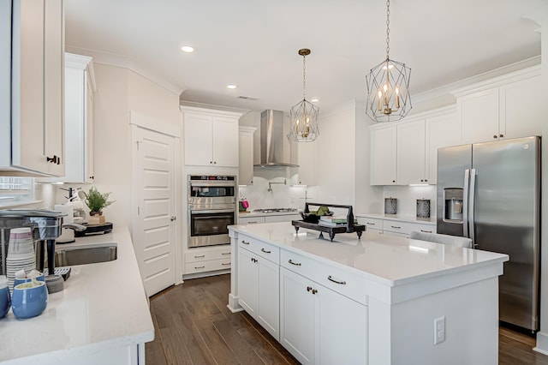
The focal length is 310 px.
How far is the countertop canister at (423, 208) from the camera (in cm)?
448.4
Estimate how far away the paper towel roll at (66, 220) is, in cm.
249.2
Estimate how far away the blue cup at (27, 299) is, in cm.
101.1
